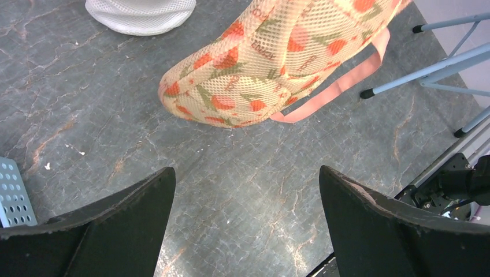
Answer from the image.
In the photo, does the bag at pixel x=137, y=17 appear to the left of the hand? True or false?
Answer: true
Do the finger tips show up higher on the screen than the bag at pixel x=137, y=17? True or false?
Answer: False.
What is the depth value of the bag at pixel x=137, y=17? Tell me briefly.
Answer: From where the picture was taken, the bag at pixel x=137, y=17 is about 0.399 m away.
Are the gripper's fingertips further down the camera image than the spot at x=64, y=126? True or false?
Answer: True.
